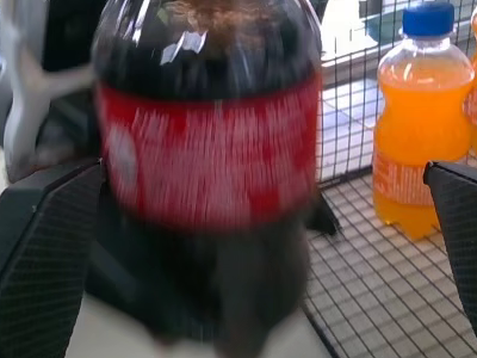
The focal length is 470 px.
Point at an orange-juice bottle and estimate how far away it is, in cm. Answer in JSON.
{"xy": [425, 74], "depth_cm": 28.7}
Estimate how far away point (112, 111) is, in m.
0.116
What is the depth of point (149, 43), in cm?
10.6
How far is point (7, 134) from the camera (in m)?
0.174
